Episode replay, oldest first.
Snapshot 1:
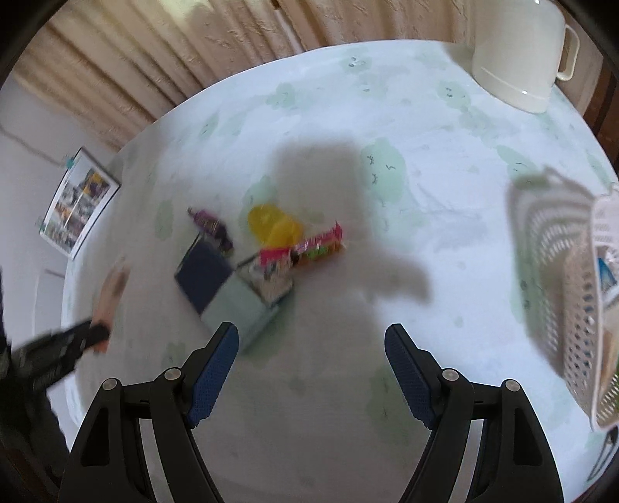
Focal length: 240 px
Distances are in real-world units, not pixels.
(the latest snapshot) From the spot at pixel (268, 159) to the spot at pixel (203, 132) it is 167 mm.
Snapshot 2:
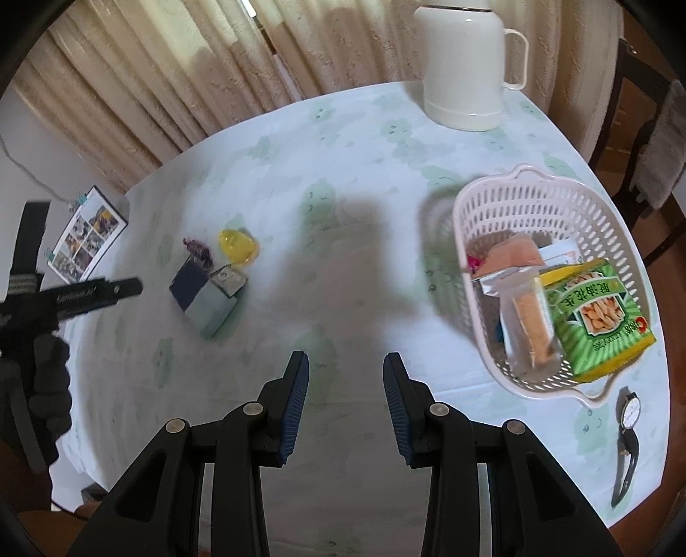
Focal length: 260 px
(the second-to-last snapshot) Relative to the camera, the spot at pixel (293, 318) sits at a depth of 183 mm.
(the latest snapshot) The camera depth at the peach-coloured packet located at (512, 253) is 136 mm.
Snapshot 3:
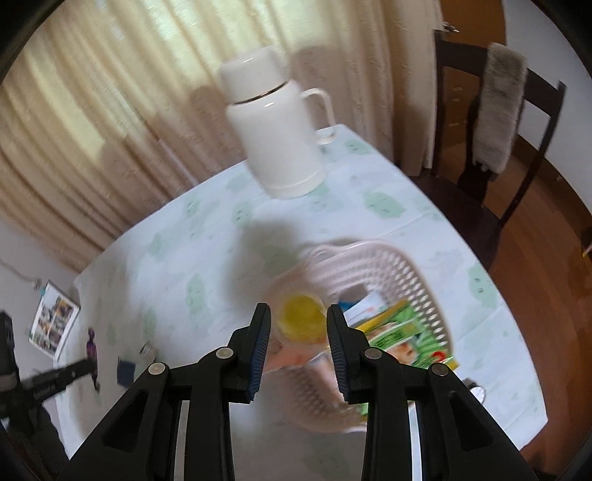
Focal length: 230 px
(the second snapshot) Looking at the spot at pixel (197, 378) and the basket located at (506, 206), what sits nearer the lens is the basket located at (506, 206).
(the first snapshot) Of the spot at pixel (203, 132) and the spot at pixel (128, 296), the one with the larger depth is the spot at pixel (203, 132).
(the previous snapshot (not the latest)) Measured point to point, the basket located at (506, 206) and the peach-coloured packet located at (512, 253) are 78 mm apart.
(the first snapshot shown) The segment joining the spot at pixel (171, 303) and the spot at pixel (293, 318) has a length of 147 mm.
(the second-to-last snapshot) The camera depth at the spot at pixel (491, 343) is 192 mm.
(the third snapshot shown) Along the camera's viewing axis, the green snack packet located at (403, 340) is 174 mm out.
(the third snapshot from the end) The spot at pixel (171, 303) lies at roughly 229 mm from the camera.
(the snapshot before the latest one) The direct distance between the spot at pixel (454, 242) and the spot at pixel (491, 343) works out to 102 mm.
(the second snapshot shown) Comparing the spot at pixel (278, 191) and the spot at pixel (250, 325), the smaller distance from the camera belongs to the spot at pixel (250, 325).
